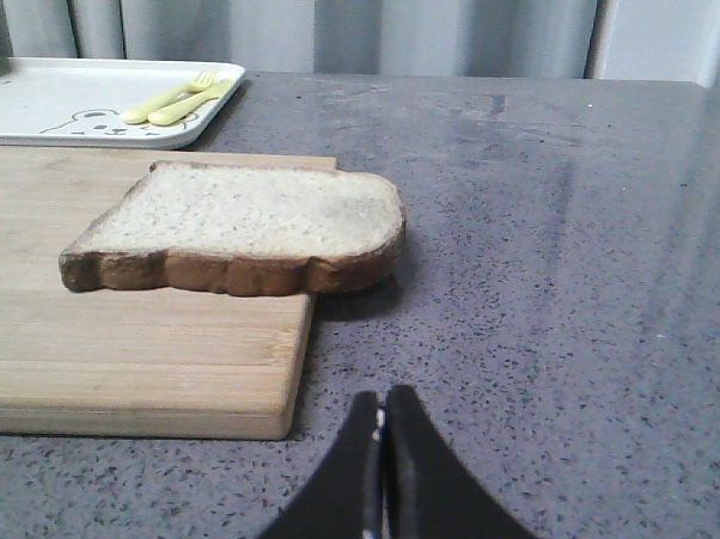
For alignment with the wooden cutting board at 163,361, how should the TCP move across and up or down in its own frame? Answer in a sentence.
Go 8.0 cm left and 3.3 cm down.
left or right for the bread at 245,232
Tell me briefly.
Left!
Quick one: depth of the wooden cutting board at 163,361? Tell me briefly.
About 21.1 cm.
